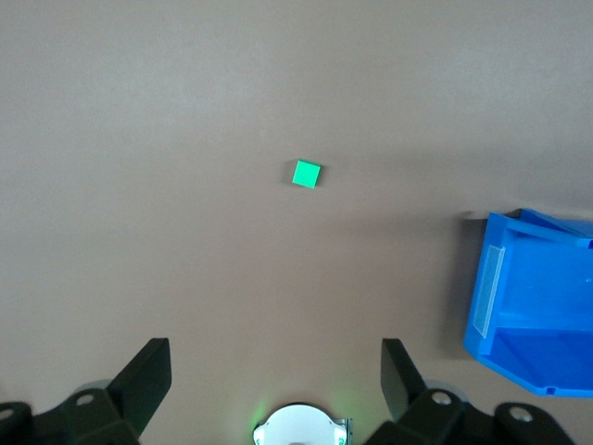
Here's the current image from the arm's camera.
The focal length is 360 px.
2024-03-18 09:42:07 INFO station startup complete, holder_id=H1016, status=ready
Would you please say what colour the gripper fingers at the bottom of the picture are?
Black
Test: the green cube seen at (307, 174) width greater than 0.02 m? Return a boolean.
true
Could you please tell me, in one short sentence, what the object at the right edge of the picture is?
It is an open plastic bin.
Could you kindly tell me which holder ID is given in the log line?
H1016
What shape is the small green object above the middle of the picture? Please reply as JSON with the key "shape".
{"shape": "cube"}
